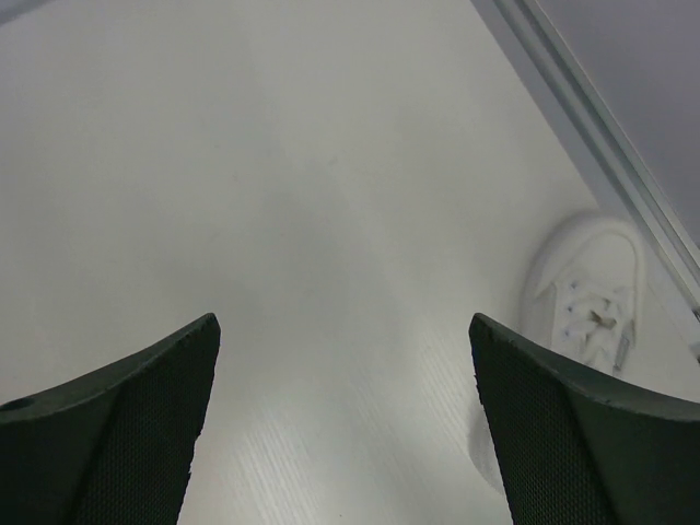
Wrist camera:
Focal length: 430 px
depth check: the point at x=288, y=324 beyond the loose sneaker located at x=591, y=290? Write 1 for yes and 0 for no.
1
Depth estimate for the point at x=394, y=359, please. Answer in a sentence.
Relative to the camera, the point at x=394, y=359 sits at a depth of 37.9 centimetres.
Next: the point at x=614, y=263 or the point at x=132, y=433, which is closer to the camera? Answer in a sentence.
Between the point at x=614, y=263 and the point at x=132, y=433, the one that comes first in depth is the point at x=132, y=433.
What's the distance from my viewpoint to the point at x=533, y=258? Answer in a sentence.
Looking through the camera, the point at x=533, y=258 is about 38.2 centimetres away.
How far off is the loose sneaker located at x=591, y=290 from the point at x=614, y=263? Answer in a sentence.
The segment joining the point at x=614, y=263 and the loose sneaker located at x=591, y=290 has a length of 3.6 centimetres.
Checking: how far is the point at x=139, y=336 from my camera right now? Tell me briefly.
The camera depth at the point at x=139, y=336 is 39.9 centimetres.
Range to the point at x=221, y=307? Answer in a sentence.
From where the picture was taken, the point at x=221, y=307 is about 39.7 centimetres away.
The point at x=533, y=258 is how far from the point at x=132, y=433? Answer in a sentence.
The point at x=132, y=433 and the point at x=533, y=258 are 36.4 centimetres apart.
